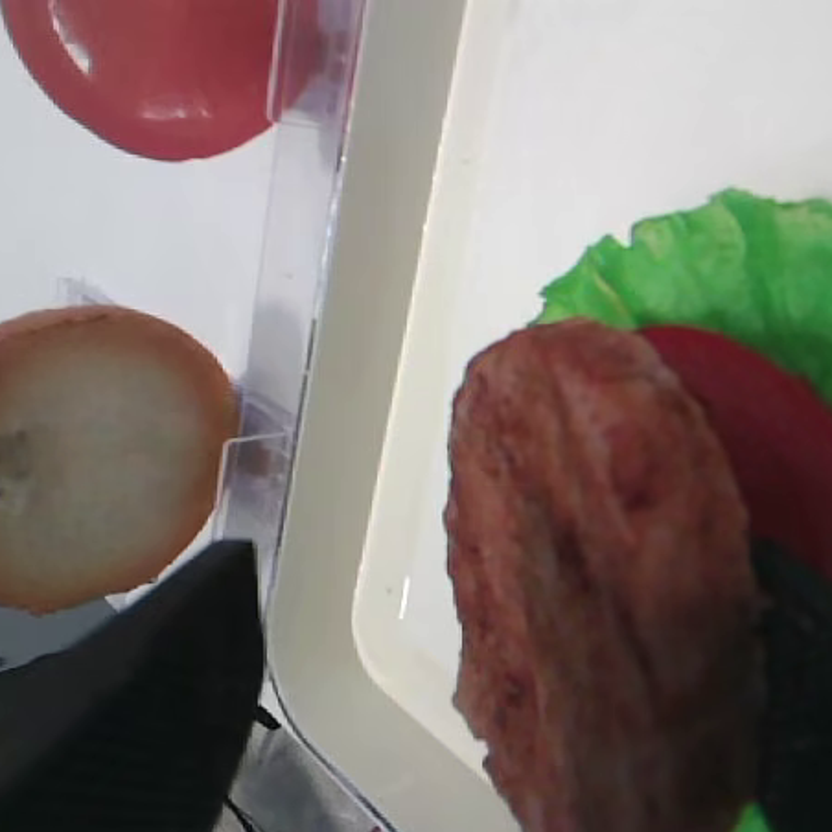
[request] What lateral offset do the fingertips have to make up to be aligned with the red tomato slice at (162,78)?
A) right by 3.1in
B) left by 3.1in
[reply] B
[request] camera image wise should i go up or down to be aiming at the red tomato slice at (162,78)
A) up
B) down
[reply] A
